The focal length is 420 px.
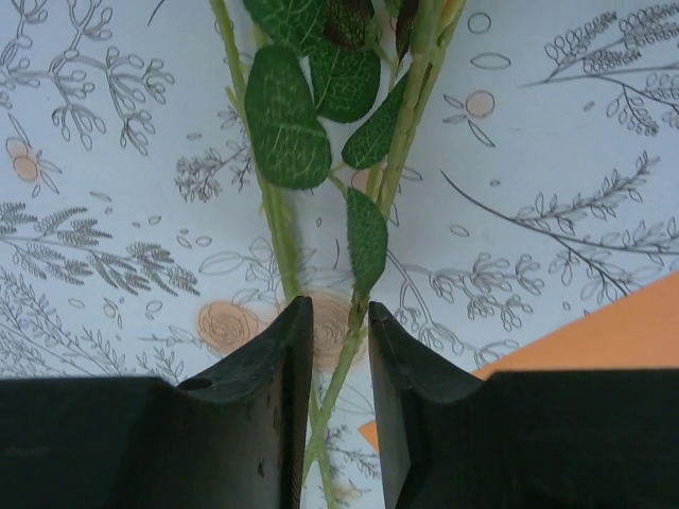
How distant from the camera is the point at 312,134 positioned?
0.106 m

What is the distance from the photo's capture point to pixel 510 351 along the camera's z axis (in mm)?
159

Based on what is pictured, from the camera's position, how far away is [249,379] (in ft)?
0.259

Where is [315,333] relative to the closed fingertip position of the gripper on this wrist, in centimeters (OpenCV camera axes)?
(-0.9, 1.3, 2.2)

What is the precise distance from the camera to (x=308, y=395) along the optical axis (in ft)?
0.438

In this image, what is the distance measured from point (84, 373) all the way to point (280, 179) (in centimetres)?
16.5

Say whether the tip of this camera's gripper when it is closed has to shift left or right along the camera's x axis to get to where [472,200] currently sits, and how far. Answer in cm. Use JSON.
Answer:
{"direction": "right", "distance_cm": 4.5}

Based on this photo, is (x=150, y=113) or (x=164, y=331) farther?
(x=164, y=331)

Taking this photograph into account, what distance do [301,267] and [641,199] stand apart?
0.117 meters

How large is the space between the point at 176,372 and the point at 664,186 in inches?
8.03

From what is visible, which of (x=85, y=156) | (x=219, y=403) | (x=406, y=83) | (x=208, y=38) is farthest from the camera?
(x=85, y=156)

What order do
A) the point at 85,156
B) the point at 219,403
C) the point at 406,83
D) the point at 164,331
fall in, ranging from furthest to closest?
the point at 164,331, the point at 85,156, the point at 406,83, the point at 219,403

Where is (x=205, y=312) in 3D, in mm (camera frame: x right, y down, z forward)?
(-56, 24, 178)

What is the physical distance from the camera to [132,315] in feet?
0.610

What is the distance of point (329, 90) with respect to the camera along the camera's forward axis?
11.2 centimetres

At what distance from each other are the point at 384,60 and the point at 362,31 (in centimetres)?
2.1

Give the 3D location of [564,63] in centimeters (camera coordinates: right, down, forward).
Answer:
(6.8, -5.7, 12.1)

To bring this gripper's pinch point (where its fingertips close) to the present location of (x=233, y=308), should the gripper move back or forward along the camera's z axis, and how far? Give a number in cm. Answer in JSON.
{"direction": "forward", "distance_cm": 2.5}

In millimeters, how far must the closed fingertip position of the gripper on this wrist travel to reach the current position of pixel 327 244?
24

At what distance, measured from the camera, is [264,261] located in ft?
0.536

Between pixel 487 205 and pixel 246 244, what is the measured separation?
90 millimetres

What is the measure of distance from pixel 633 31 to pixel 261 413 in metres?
0.139

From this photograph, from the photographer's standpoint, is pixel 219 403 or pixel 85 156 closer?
pixel 219 403

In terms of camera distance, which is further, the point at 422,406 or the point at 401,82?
the point at 401,82

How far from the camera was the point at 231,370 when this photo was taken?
3.32 inches

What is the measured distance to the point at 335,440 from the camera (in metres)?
0.191

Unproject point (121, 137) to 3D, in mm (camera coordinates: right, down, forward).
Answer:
(-80, -44, 155)
